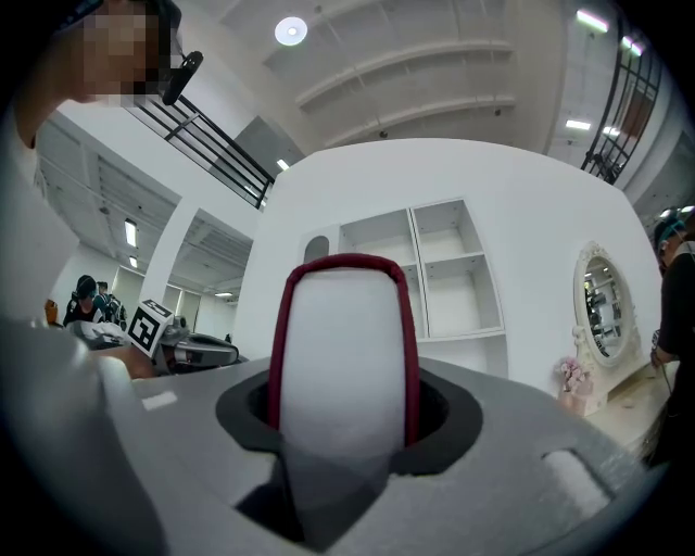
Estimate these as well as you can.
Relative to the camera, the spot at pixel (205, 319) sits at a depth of 385 cm.
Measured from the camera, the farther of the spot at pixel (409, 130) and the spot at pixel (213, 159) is the spot at pixel (409, 130).
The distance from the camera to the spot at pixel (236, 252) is 204 cm.
